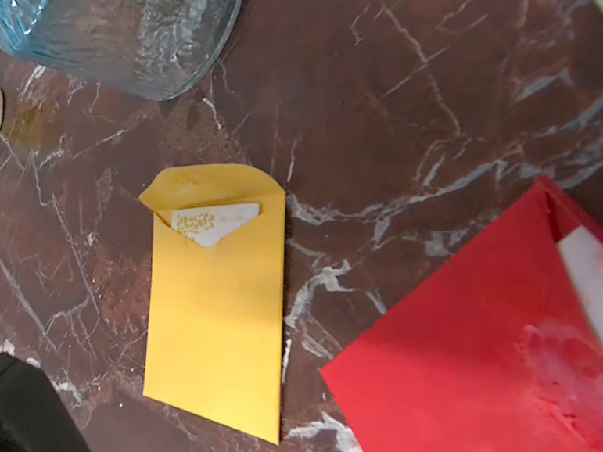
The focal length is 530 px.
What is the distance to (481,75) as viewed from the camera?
220mm

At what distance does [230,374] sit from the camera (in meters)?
0.277

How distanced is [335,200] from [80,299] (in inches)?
9.45

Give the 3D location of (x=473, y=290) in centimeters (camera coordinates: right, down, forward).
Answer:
(5.4, 2.0, 20.8)

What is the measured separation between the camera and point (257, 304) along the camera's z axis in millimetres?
271

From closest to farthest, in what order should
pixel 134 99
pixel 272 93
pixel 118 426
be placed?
pixel 272 93
pixel 118 426
pixel 134 99

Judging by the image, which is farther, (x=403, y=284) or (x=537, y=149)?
(x=403, y=284)

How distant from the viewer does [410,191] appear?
23.1 centimetres

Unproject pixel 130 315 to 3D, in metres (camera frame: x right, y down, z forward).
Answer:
(-0.117, 0.058, 0.346)

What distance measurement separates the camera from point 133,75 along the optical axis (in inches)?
11.99

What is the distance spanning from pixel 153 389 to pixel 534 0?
258mm

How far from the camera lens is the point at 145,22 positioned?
274mm

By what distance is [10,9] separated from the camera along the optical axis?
0.238m

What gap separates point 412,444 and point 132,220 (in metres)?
0.224

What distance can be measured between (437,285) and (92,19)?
0.199 metres

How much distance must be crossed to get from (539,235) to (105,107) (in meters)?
0.317

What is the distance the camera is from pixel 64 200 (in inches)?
17.03

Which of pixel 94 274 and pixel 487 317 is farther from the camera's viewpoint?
pixel 94 274

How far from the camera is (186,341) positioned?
0.303 meters

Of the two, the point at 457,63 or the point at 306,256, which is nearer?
the point at 457,63

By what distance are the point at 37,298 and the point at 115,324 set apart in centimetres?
14.4

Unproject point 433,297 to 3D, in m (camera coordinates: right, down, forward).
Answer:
(0.043, 0.024, 0.216)

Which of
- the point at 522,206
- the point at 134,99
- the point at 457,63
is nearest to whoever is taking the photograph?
the point at 522,206
